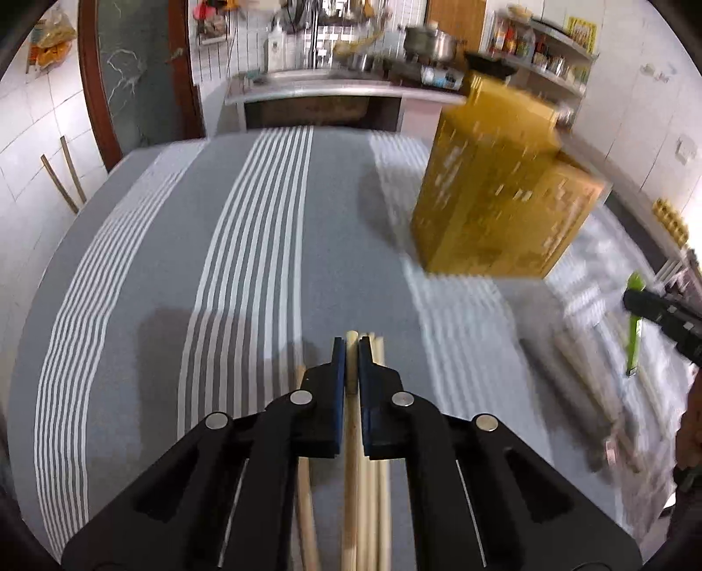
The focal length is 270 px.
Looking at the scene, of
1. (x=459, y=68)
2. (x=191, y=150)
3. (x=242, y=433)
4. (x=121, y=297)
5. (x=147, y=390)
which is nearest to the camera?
(x=242, y=433)

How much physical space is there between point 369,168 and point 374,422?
12.79 inches

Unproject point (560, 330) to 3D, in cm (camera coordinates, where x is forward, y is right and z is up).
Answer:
(20.6, 20.9, -5.0)

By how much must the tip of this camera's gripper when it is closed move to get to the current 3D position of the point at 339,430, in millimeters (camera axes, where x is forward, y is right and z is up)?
(-63, -3, -7)

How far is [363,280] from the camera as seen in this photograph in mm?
222

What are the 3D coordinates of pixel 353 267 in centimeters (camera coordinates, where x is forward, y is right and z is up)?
(23.0, 0.2, 1.1)

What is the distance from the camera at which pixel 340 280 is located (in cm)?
22.0

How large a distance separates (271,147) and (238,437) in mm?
383

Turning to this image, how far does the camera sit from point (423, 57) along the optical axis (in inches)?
33.49

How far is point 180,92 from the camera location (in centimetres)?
89.1

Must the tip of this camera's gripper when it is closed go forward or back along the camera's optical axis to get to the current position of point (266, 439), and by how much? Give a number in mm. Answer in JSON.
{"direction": "back", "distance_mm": 74}

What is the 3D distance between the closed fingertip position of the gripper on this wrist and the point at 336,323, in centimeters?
6.6

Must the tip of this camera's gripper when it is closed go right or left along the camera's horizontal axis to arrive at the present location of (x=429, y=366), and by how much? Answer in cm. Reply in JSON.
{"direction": "right", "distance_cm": 5.7}

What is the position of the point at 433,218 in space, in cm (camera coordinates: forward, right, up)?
(21.8, 7.0, 5.3)

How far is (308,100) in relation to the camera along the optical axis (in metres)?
0.78

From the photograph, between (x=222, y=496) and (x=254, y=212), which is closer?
(x=222, y=496)

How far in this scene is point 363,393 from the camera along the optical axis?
3.12 inches

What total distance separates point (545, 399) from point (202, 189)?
1.363 feet

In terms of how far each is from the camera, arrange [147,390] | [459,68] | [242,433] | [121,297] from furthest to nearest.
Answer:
[459,68] → [121,297] → [147,390] → [242,433]

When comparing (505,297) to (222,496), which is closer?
(222,496)

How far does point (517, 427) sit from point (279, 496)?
18.9 centimetres

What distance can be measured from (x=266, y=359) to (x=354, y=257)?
116 millimetres

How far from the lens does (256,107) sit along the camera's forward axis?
74.0 centimetres

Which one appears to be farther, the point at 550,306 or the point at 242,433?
the point at 550,306

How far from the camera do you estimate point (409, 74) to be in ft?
2.87

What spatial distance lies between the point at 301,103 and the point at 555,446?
40.68 inches

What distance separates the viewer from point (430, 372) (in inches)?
7.03
